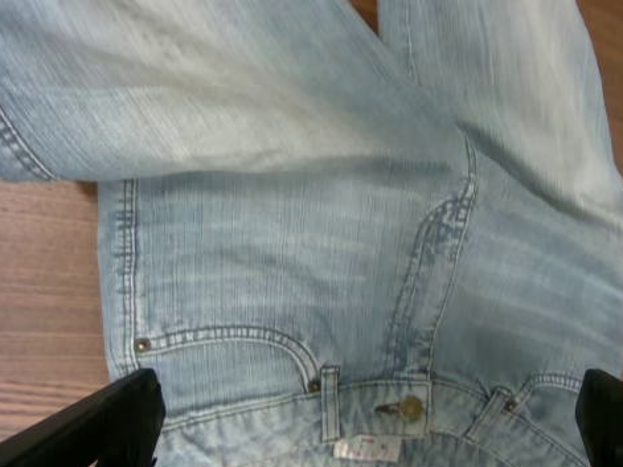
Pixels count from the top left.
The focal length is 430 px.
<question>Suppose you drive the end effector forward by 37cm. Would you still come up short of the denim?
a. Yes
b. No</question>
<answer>b</answer>
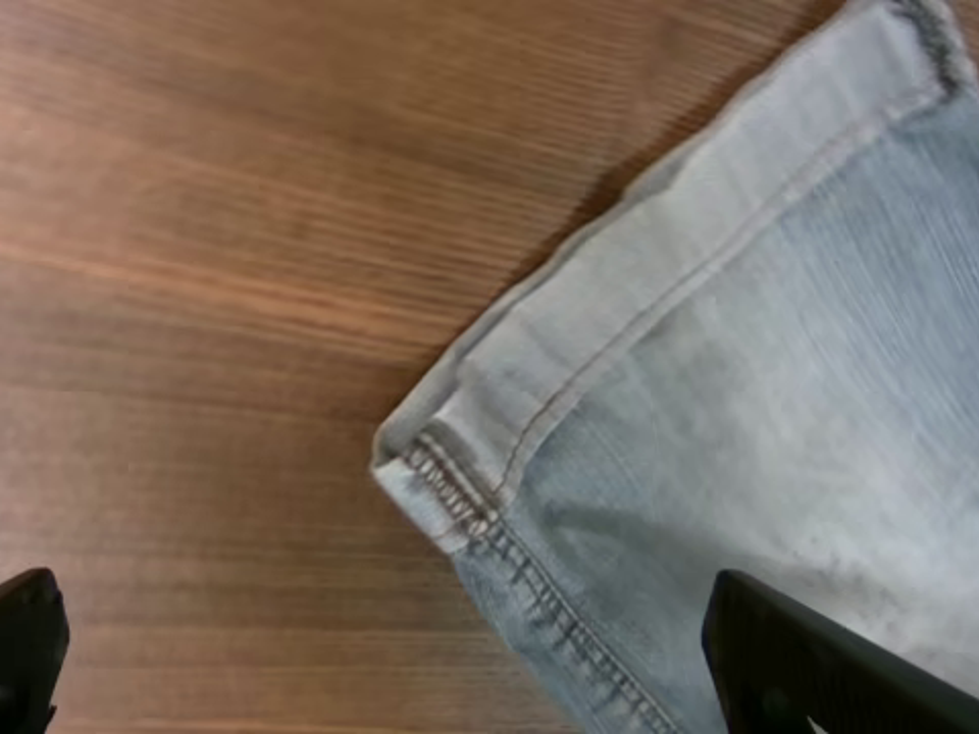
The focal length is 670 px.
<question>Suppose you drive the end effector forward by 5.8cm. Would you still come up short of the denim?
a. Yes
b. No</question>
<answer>a</answer>
